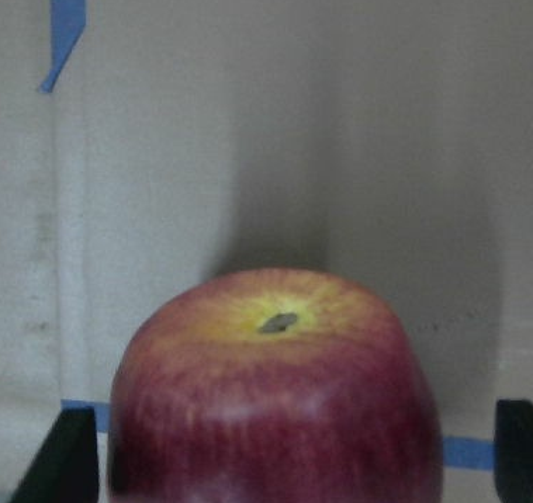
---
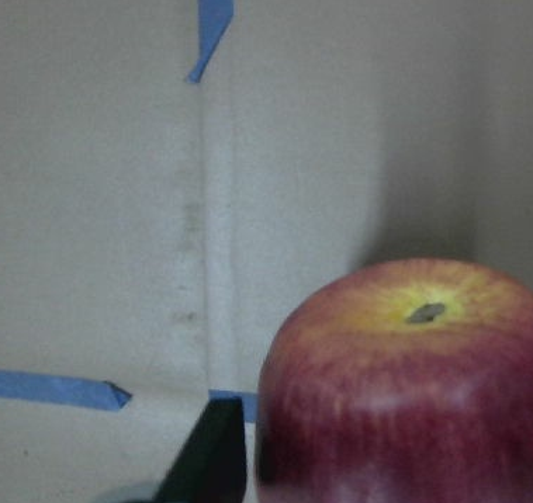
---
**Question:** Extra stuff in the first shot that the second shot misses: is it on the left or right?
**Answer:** Right

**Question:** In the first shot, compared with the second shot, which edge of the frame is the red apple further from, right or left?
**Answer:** Right

